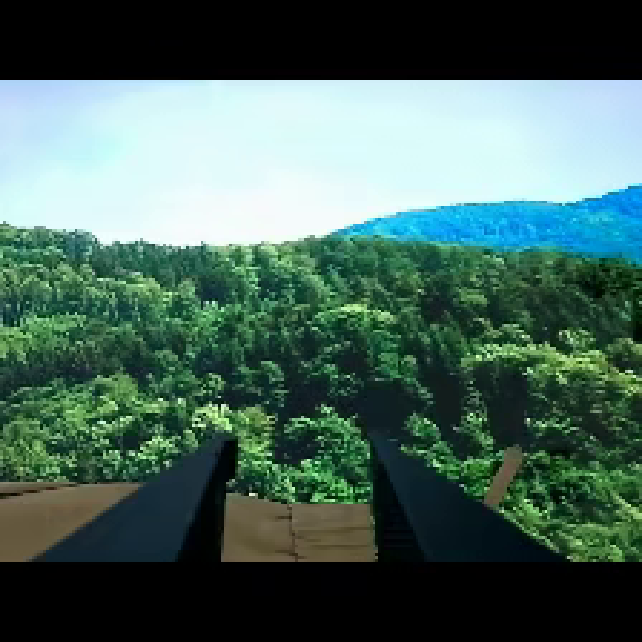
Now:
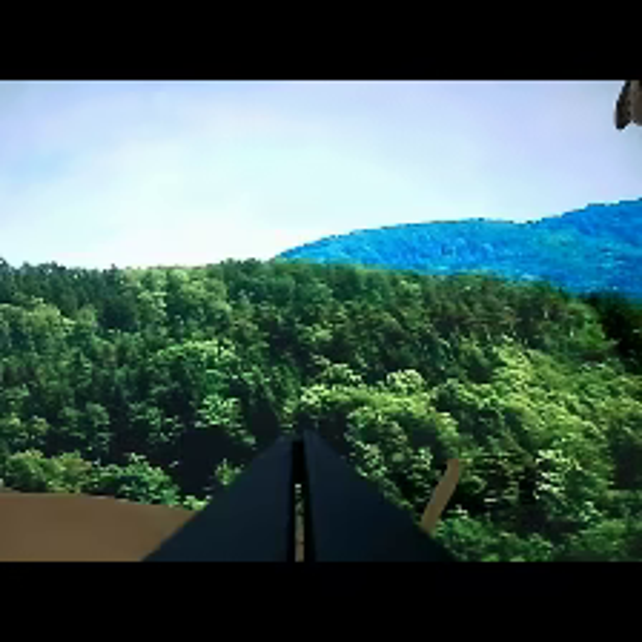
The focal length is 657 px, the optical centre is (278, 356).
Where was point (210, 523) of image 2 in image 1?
on the gripper
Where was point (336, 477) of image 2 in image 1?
on the gripper
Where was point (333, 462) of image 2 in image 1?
on the gripper
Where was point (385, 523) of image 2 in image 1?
on the gripper
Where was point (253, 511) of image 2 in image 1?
on the gripper
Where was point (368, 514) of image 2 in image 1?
on the gripper
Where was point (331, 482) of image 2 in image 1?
on the gripper
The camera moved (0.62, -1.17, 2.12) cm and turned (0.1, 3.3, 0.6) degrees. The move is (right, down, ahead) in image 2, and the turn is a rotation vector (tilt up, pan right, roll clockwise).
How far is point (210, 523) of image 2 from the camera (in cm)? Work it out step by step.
In image 1: it moves with the camera, so can't triangulate
Estimated depth ≈ 11.3 cm
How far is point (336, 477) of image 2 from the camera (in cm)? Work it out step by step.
In image 1: it moves with the camera, so can't triangulate
Estimated depth ≈ 13.5 cm
